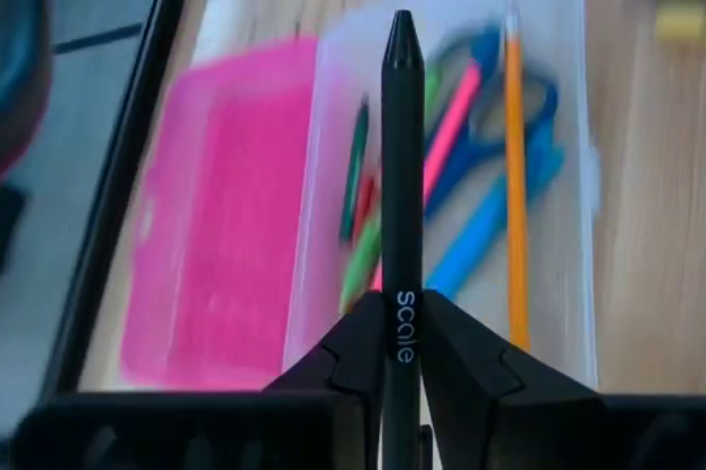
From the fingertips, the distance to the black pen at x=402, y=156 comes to 0.041 metres.
